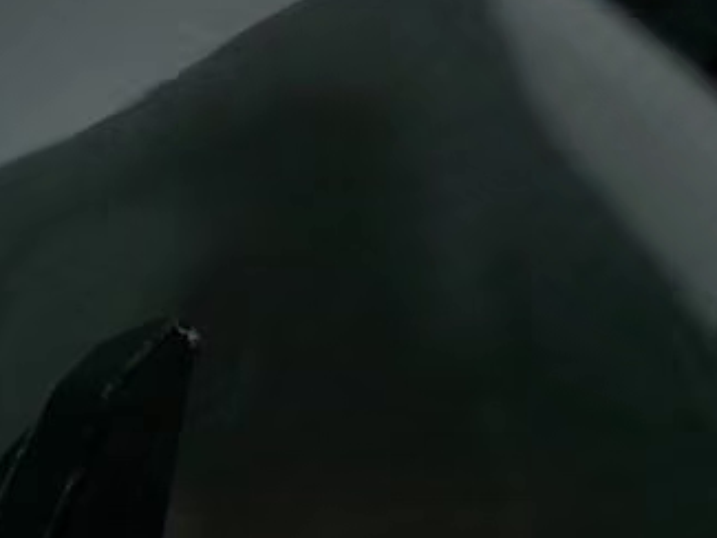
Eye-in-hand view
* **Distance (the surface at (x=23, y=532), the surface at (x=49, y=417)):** 15 millimetres
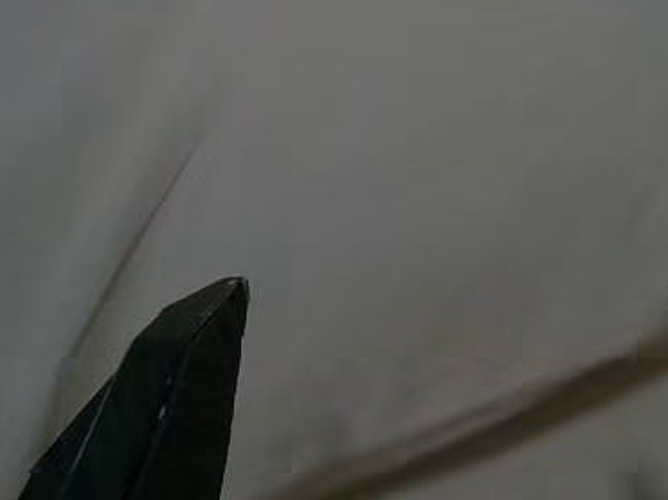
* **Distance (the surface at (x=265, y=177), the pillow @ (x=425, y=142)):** 49 millimetres
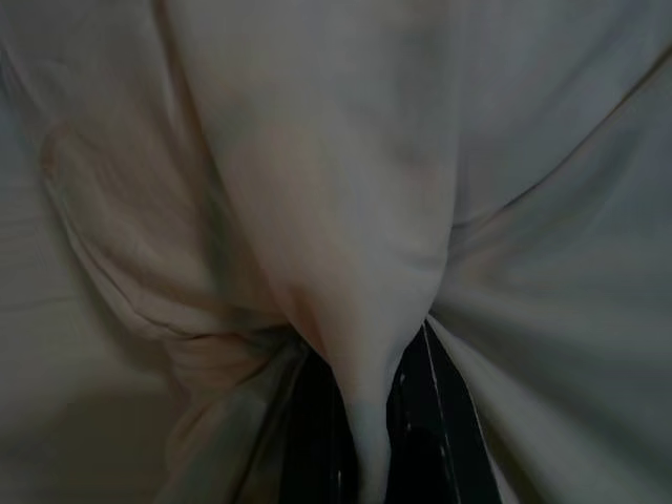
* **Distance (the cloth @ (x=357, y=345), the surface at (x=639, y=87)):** 80 millimetres
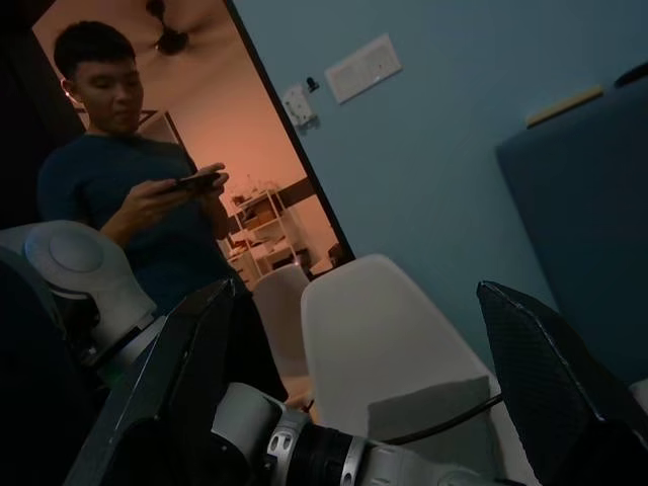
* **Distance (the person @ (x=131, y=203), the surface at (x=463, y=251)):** 736 millimetres
